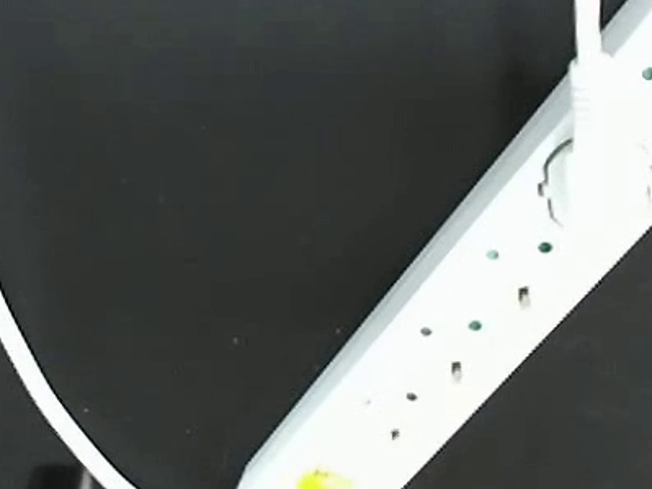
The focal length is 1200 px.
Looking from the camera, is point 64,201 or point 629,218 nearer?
point 629,218

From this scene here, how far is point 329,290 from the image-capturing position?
1.651 ft

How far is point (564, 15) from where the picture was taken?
445 millimetres

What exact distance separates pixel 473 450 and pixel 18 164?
0.759 feet

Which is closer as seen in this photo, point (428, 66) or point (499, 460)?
point (428, 66)

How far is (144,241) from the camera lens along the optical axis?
0.505 m

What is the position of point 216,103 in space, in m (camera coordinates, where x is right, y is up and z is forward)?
(-0.043, 0.054, 0.475)

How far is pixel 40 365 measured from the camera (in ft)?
1.769

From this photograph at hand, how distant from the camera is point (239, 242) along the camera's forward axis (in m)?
0.500

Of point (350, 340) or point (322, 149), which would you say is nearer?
point (322, 149)

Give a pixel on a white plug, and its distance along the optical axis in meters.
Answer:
(600, 169), 0.429 meters

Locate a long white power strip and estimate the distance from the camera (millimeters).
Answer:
[505, 283], 467 millimeters

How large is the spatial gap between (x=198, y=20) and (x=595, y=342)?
0.203m

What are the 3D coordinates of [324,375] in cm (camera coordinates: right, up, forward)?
(-0.1, -5.7, 51.9)

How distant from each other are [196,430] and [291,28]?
0.191m

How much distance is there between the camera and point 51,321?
1.735 feet

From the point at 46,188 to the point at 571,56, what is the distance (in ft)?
0.700

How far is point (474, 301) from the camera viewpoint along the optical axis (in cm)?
47.1

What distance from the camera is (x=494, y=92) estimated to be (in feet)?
1.509
